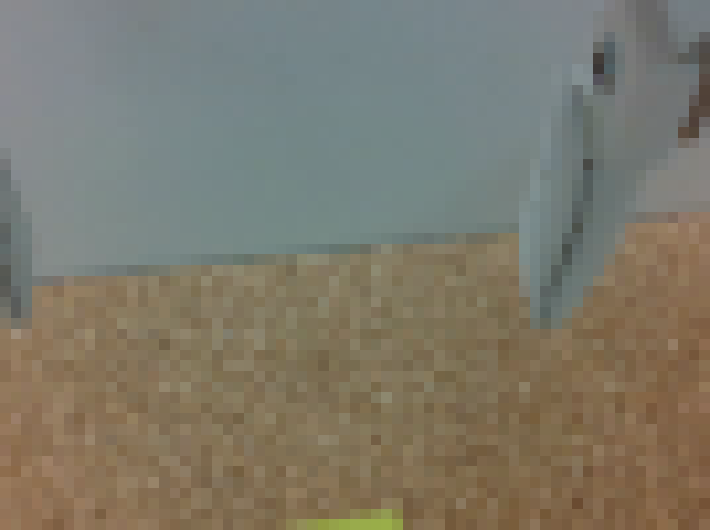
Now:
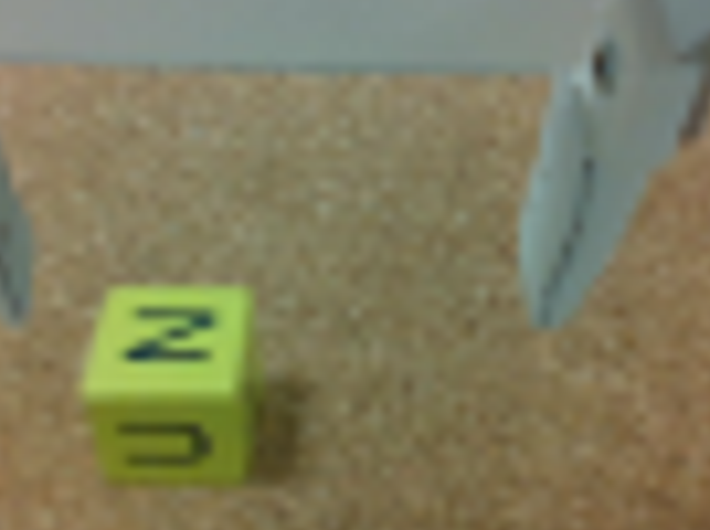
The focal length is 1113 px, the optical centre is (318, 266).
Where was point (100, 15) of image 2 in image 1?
[100, 226]
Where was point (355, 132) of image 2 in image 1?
[388, 310]
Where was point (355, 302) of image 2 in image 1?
[458, 493]
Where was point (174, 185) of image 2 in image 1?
[227, 394]
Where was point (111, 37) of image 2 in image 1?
[112, 245]
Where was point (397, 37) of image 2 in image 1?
[401, 208]
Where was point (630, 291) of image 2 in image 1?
[709, 435]
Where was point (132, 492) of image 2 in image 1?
out of view
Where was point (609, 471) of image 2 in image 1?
out of view
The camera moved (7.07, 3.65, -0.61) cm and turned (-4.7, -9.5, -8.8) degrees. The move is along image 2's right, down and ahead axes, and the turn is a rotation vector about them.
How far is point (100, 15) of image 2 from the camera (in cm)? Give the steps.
In image 1: (100, 226)
Lens distortion: small
Without the rotation = (100, 226) rotated by (4.7, 9.5, 8.8) degrees = (301, 117)
Disparity in x = 301 - 100 = 201 px
Pixels from centre = 301 - 318 = -17 px
Depth = (focal length * move right - pixels from centre * move ahead) / disparity = (1113 * 7.07 - (-17) * (-0.61)) / 201 = (7868.91 - 10.37) / 201 = 7858.54 / 201 = 39.1 cm
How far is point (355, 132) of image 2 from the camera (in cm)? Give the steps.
In image 1: (388, 310)
Lens distortion: small
Without the rotation = (388, 310) rotated by (4.7, 9.5, 8.8) degrees = (576, 244)
Disparity in x = 576 - 355 = 221 px
Pixels from centre = 576 - 318 = 258 px
Depth = (focal length * move right - pixels from centre * move ahead) / disparity = (1113 * 7.07 - 258 * (-0.61)) / 221 = (7868.91 - (-157.38)) / 221 = 8026.29 / 221 = 36.3 cm
